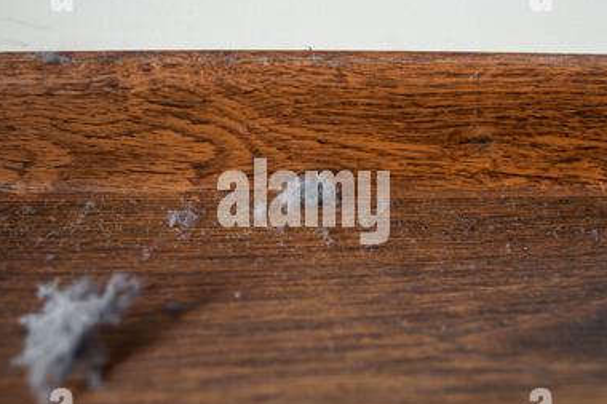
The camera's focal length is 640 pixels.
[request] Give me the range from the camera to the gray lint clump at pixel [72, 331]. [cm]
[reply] 15.4
